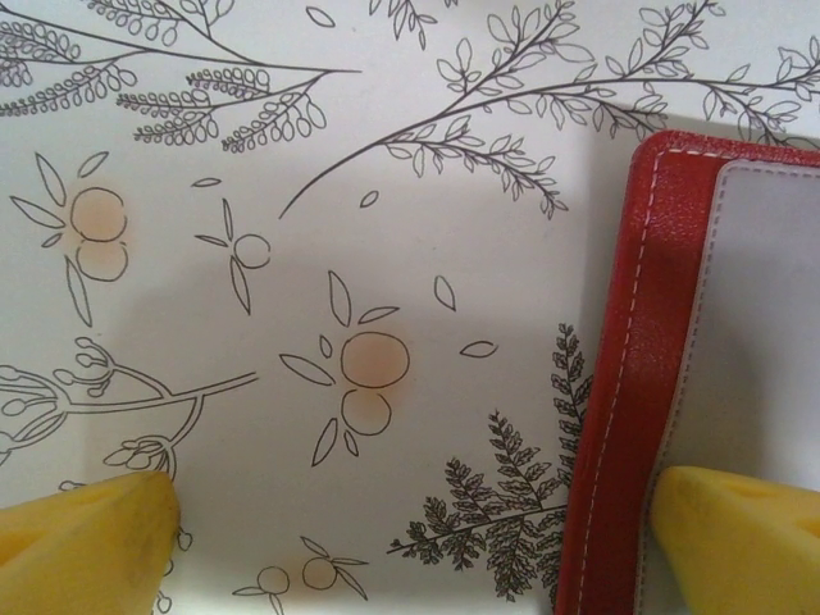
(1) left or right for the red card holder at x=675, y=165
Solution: Right
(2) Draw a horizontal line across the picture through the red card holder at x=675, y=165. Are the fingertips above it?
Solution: No
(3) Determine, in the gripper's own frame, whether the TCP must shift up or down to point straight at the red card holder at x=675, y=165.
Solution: Up
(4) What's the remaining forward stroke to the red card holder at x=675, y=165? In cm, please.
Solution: 1.8 cm
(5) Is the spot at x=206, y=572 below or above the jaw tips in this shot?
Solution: Below
